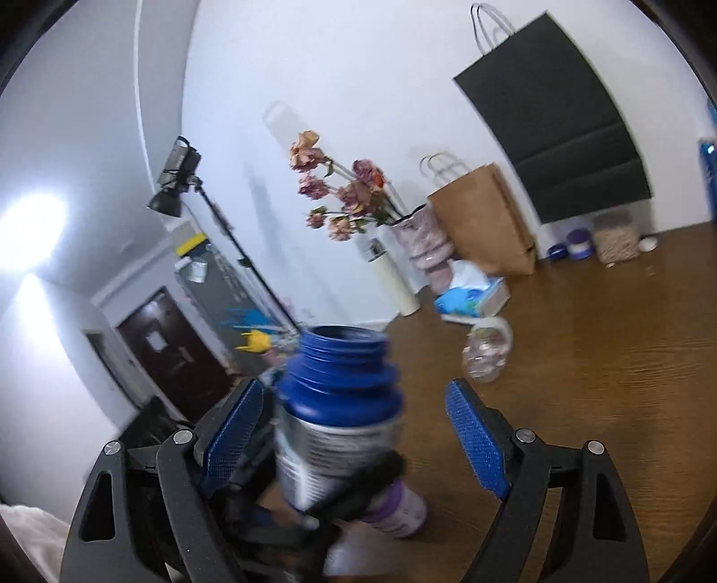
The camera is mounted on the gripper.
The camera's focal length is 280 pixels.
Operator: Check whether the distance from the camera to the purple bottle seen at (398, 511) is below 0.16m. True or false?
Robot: False.
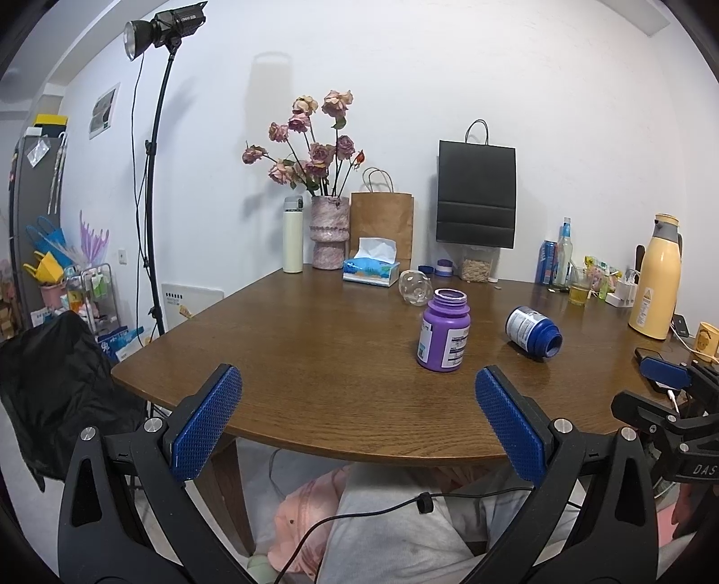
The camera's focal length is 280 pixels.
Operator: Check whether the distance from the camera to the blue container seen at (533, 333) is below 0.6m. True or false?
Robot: True.
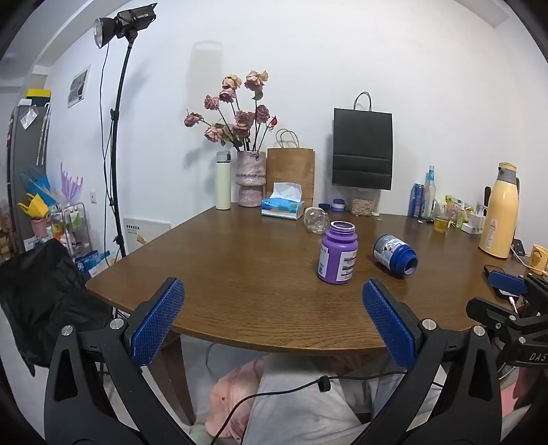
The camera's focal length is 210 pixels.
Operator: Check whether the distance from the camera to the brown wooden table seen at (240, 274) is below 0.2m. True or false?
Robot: False.
